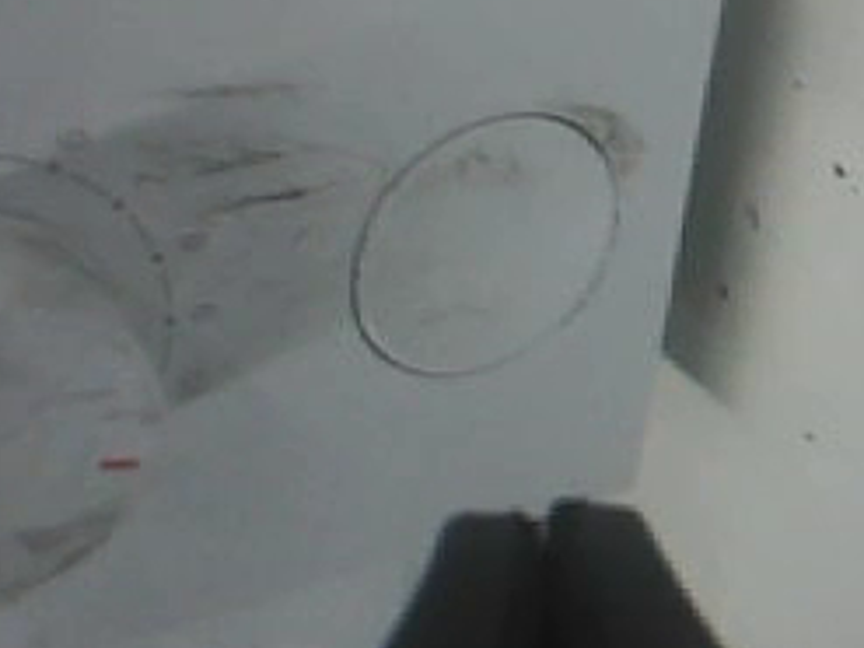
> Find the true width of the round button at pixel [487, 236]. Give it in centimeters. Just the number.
3.5
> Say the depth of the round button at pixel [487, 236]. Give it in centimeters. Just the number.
20.6
